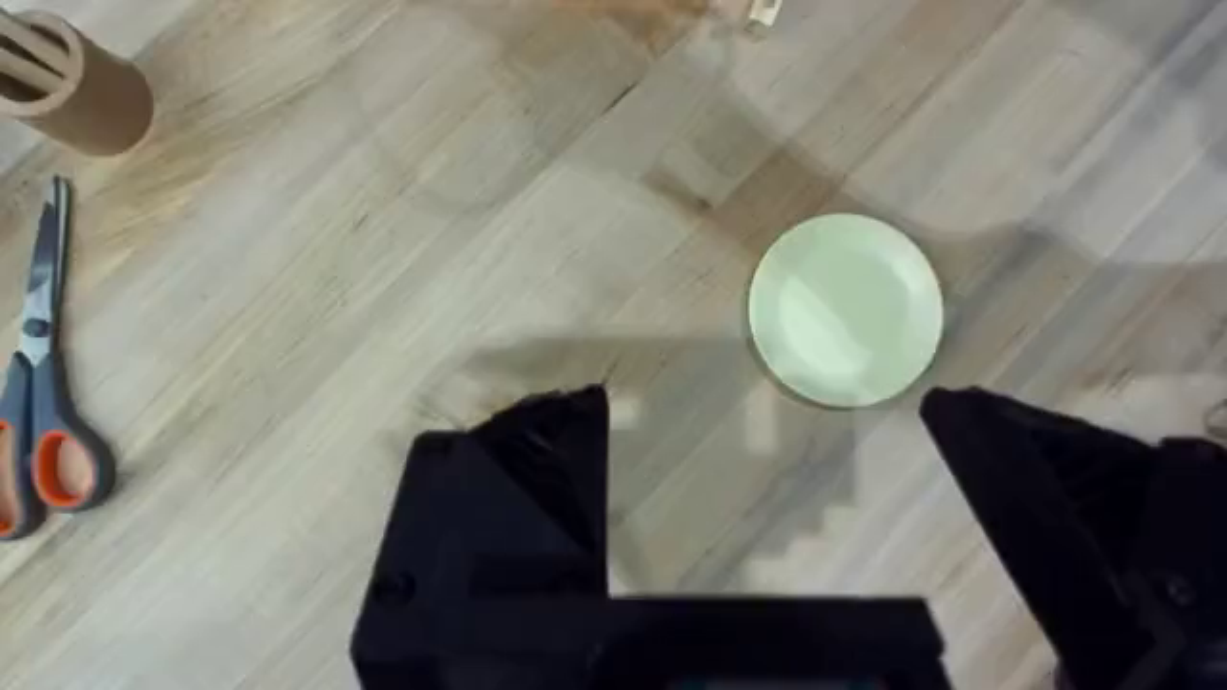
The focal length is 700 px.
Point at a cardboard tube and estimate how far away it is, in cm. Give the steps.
Pixel: (96, 114)
Edges: (52, 136), (95, 46)
Size in the image = sqrt((95 - 52)^2 + (136 - 46)^2) = 100 px
True size: about 5.5 cm
Distance = focal length * true size / size in the image = 700 * 5.5 / 100 = 38.5 cm
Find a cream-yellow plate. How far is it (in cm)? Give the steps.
Pixel: (846, 290)
Edges: (750, 310), (942, 310)
Size in the image = 942 - 750 = 192 px
True size: about 11.3 cm
Distance = focal length * true size / size in the image = 700 * 11.3 / 192 = 41.2 cm
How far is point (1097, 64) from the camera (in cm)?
43.6
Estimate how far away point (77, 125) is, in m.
0.387
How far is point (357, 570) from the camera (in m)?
0.401
